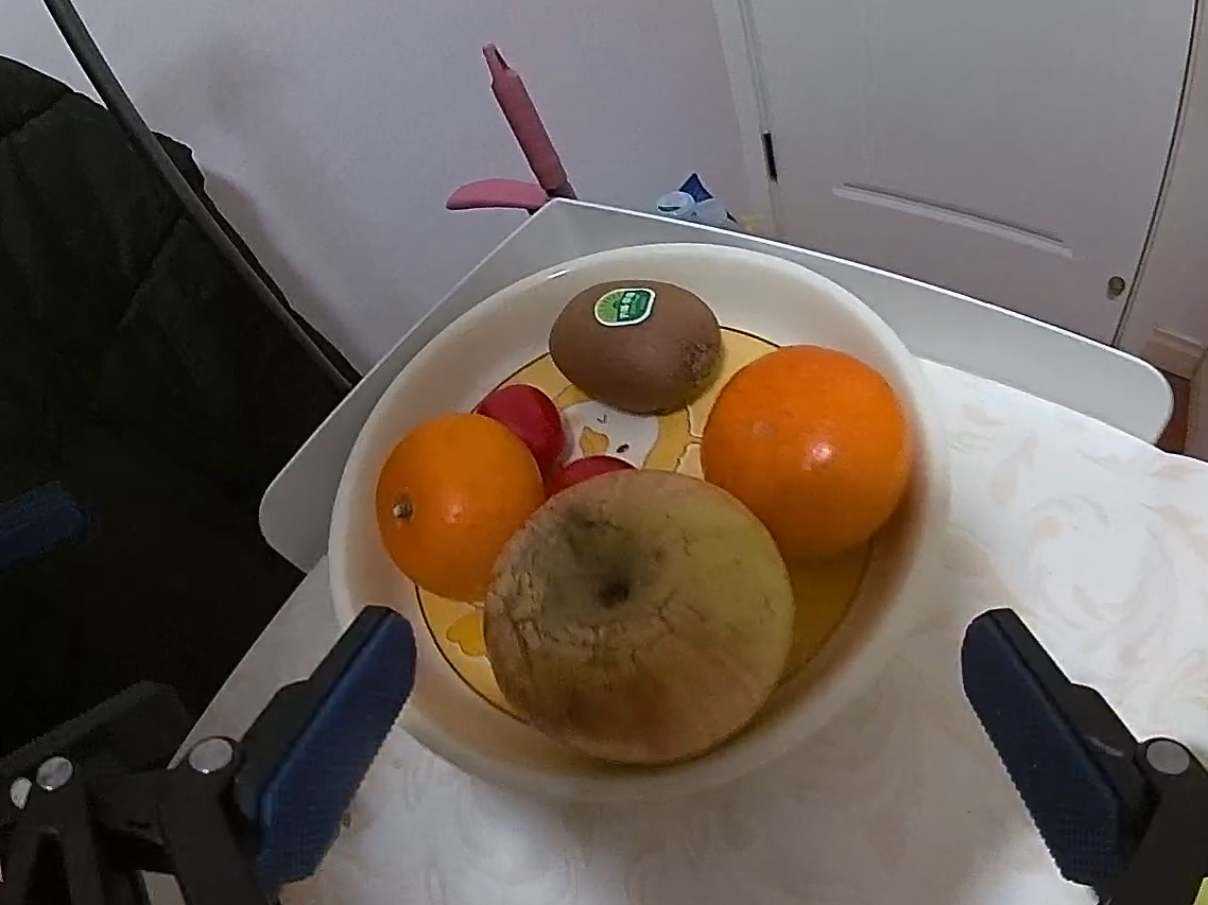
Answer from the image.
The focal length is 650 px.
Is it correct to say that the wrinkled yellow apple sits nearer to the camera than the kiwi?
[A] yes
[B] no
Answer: A
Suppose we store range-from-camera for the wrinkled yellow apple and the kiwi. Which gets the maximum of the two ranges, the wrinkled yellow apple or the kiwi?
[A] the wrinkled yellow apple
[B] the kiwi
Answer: B
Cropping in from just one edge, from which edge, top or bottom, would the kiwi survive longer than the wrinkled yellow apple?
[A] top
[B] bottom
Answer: B
